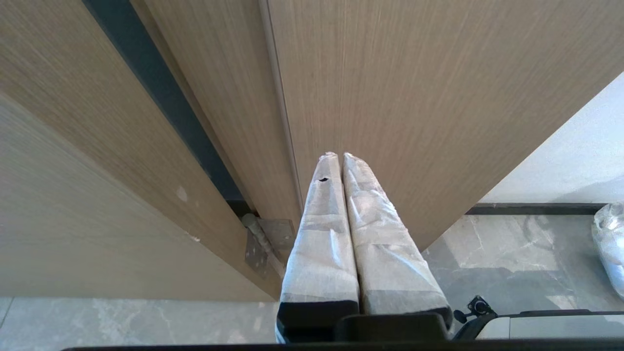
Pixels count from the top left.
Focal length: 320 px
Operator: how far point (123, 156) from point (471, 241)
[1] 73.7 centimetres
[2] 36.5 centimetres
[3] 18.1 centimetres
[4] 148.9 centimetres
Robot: [1]
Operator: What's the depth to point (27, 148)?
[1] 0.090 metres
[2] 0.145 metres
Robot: [2]
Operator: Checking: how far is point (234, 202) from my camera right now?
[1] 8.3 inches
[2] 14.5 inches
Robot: [2]
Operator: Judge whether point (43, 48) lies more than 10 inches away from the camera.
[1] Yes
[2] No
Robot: [2]
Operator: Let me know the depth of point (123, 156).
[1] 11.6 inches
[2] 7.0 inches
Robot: [2]
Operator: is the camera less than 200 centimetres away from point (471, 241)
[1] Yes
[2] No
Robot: [1]
